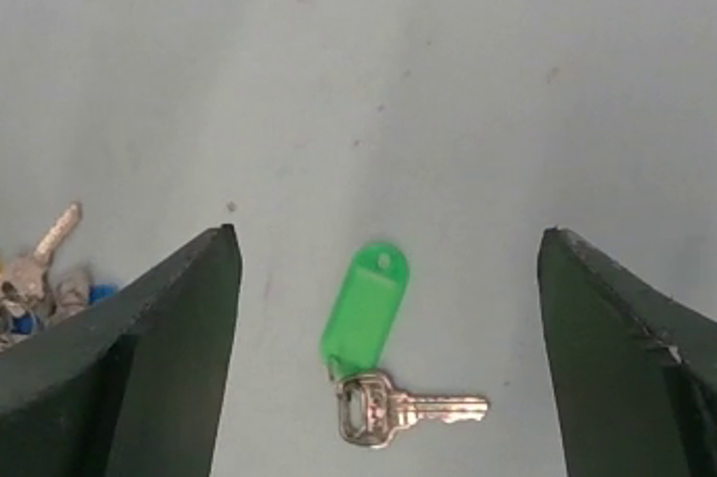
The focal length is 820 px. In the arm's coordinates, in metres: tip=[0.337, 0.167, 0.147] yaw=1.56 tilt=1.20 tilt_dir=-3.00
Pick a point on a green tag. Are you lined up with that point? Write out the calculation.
Green tag: at (368, 302)
Going straight down, the gripper lands at: (546, 312)
Error right in the image ≈ -0.061 m
Error up in the image ≈ 0.005 m
Image right, in the arm's axes = (cos(yaw), sin(yaw)) = (cos(1.56), sin(1.56)) = (0.011, 1.000)
Image up, in the arm's axes = (-sin(yaw), cos(yaw)) = (-1.000, 0.011)
Move = error right × image right + error up × image up = -0.061 × (0.011, 1.000) + 0.005 × (-1.000, 0.011) = (-0.006, -0.061) m
New position = tip + move = (0.337, 0.167) + (-0.006, -0.061) = (0.331, 0.106) m
Length of the move = √((-0.006)² + (-0.061)²) = 0.061 m
Lined up (within 0.02 m)? 0.061 ≥ 0.02, so no
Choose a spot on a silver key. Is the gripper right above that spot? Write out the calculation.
Silver key: at (377, 411)
Going straight down, the gripper lands at: (546, 312)
Error right in the image ≈ -0.059 m
Error up in the image ≈ -0.031 m
Image right, in the arm's axes = (cos(yaw), sin(yaw)) = (cos(1.56), sin(1.56)) = (0.011, 1.000)
Image up, in the arm's axes = (-sin(yaw), cos(yaw)) = (-1.000, 0.011)
Move = error right × image right + error up × image up = -0.059 × (0.011, 1.000) + (-0.031) × (-1.000, 0.011) = (0.030, -0.059) m
New position = tip + move = (0.337, 0.167) + (0.030, -0.059) = (0.367, 0.108) m
Length of the move = √(0.030² + (-0.059)²) = 0.066 m
Lined up (within 0.02 m)? 0.066 ≥ 0.02, so no
